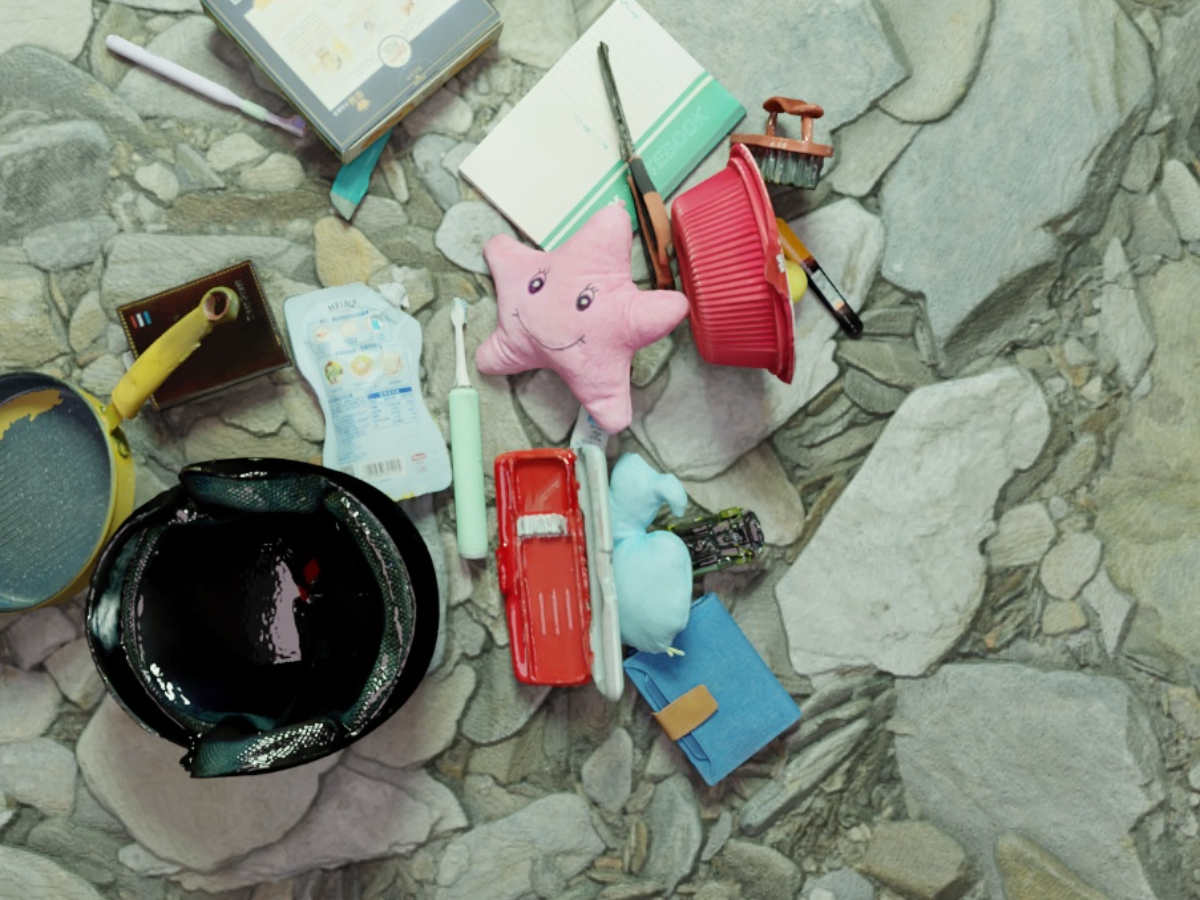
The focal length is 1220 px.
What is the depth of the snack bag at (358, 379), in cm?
103.6
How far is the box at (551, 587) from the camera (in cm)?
100.0
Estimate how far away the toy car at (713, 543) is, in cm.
104.1
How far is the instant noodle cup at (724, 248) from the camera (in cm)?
95.9
